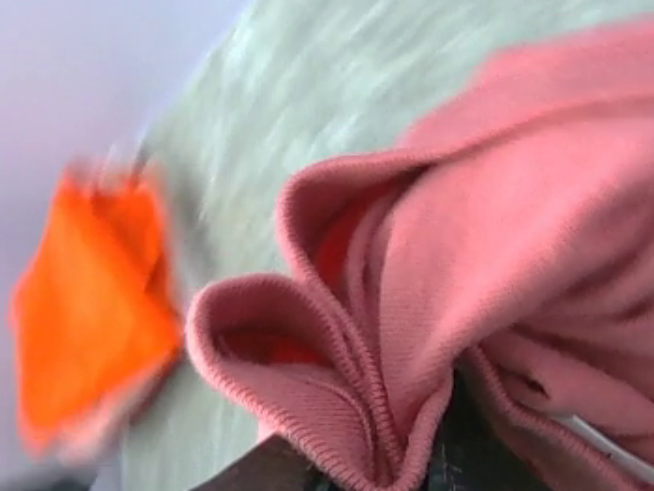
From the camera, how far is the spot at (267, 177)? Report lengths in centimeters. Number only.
70.3

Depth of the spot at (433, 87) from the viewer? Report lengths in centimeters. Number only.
54.2

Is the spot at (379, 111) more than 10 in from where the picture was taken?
yes

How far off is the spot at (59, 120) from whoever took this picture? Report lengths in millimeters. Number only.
866

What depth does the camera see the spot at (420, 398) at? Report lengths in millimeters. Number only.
110

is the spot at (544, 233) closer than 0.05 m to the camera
no

